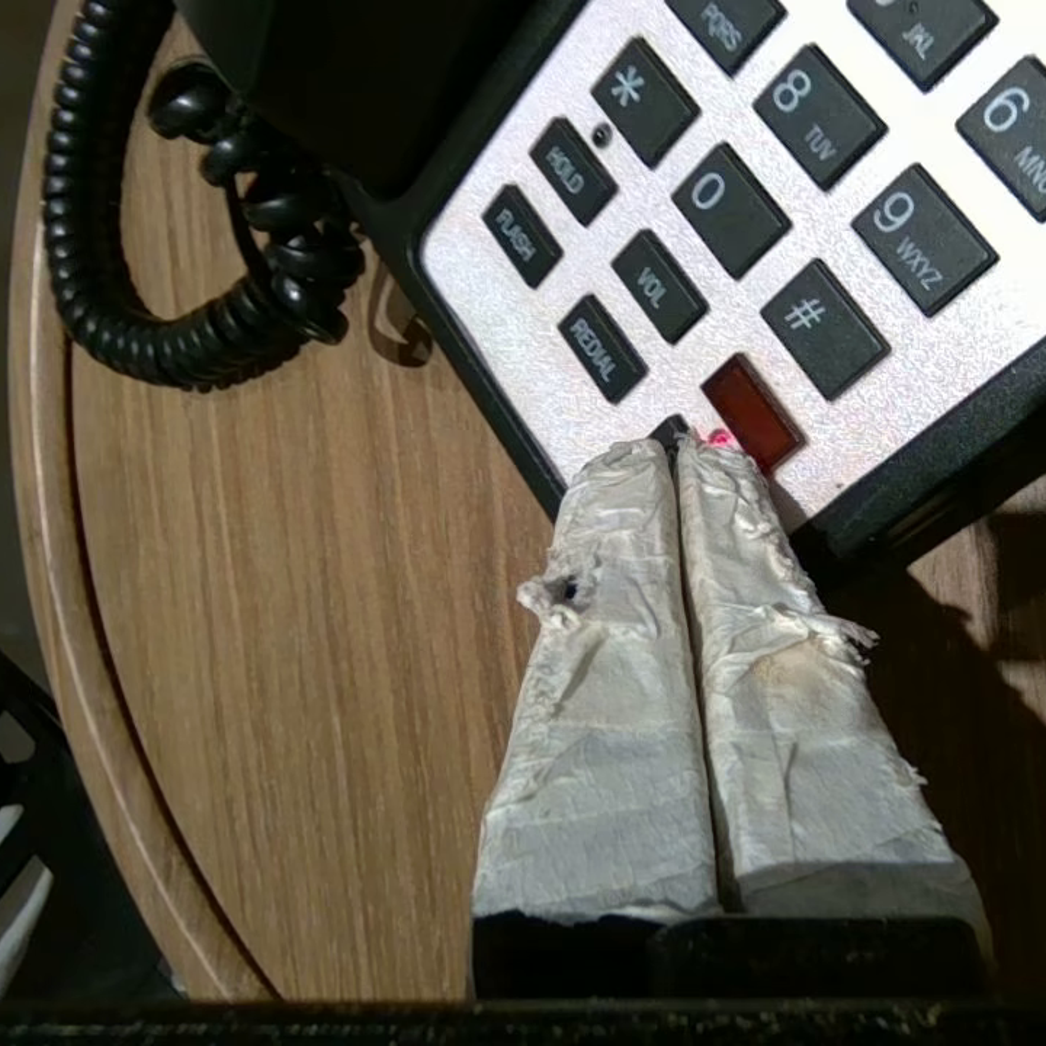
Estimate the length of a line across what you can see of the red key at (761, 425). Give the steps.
True span ≈ 1.5 cm
Endpoints: (719, 367), (784, 458)
Span in the image = √((784 - 719)² + (458 - 367)²) = 112 px
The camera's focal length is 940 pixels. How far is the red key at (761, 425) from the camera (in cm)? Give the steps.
Distance = focal length × true span / span in the image = 940 × 1.5 / 112 = 12.6 cm
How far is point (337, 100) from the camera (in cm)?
13.7
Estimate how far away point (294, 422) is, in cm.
21.3
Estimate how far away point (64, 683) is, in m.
0.250
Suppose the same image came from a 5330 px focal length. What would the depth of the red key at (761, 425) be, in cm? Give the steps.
Distance = focal length × true span / span in the image = 5330 × 1.5 / 112 = 71.4 cm
